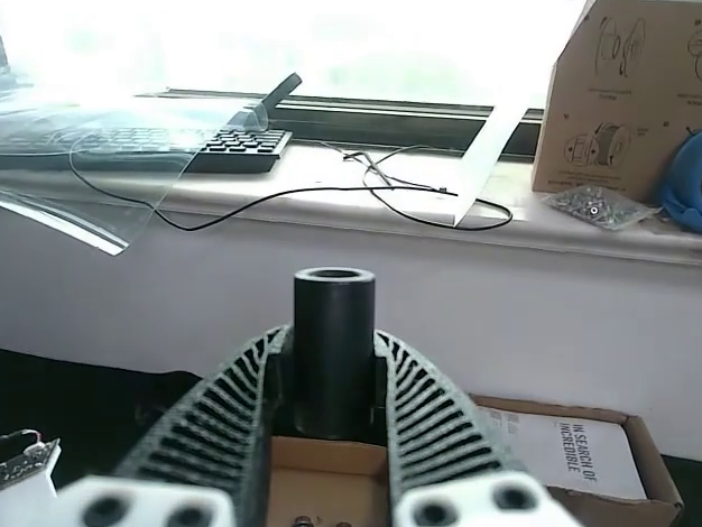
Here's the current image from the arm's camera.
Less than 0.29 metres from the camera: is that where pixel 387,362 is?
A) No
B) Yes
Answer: B)
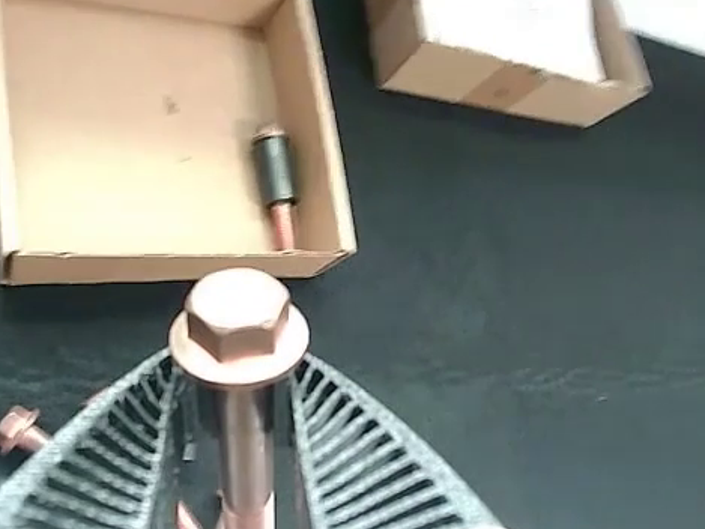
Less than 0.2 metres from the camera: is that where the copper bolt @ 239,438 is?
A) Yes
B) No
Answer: A)
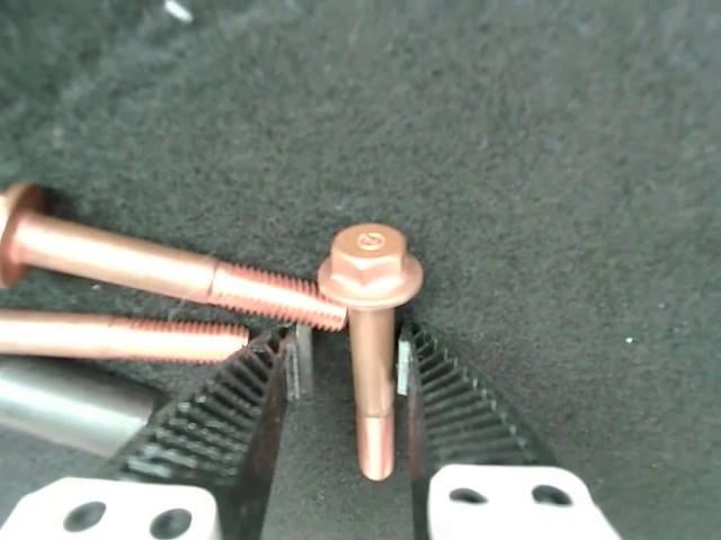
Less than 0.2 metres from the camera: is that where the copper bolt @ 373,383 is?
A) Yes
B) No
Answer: A)
